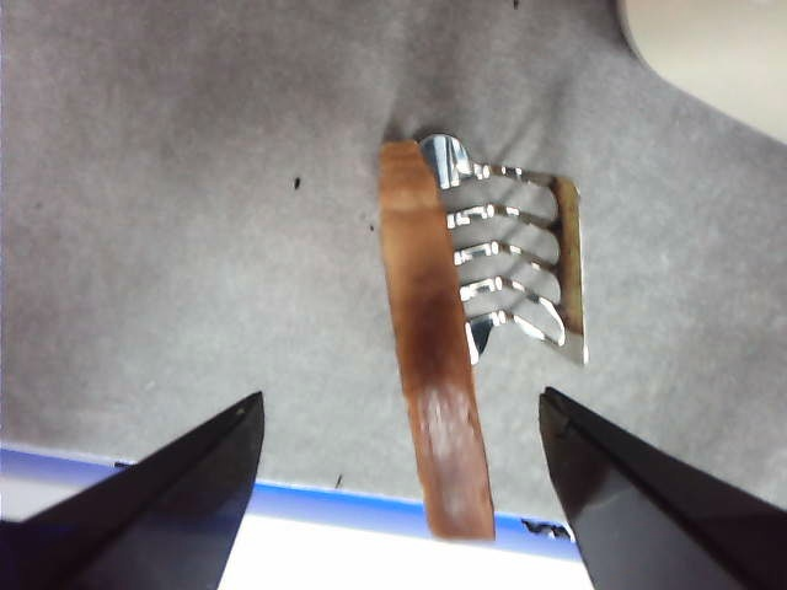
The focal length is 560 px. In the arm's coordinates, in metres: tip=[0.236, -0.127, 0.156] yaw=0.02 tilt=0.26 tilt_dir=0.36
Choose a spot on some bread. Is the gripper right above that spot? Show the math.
Bread: pixel (431, 331)
Going straight down, the gripper lands at: (327, 276)
Offset right in the image ≈ 0.009 m
Offset up in the image ≈ 0.018 m (measured in the arm's xy plane; from this camera angle, the point appears below the landing spot)
Image right, in the arm's axes = (cos(yaw), sin(yaw)) = (cos(0.02), sin(0.02)) = (1.000, 0.020)
Image up, in the arm's axes = (-sin(yaw), cos(yaw)) = (-0.020, 1.000)
Move = offset right × image right + offset up × image up = 0.009 × (1.000, 0.020) + 0.018 × (-0.020, 1.000) = (0.009, 0.018) m
Target = tip + move = (0.236, -0.127) + (0.009, 0.018) = (0.245, -0.109) m
Length of the move = √(0.009² + 0.018²) = 0.02012 m
Lined up (within 0.02 m)? 0.02012 ≥ 0.02, so no
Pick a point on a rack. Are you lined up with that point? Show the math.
Rack: pixel (569, 261)
Going straight down, the gripper lands at: (327, 276)
Offset right in the image ≈ 0.098 m
Offset up in the image ≈ 0.011 m
Image right, in the arm's axes = (cos(yaw), sin(yaw)) = (cos(0.02), sin(0.02)) = (1.000, 0.020)
Image up, in the arm's axes = (-sin(yaw), cos(yaw)) = (-0.020, 1.000)
Move = offset right × image right + offset up × image up = 0.098 × (1.000, 0.020) + 0.011 × (-0.020, 1.000) = (0.098, 0.013) m
Target = tip + move = (0.236, -0.127) + (0.098, 0.013) = (0.334, -0.114) m
Length of the move = √(0.098² + 0.013²) = 0.099 m
Lined up (within 0.02 m)? 0.099 ≥ 0.02, so no
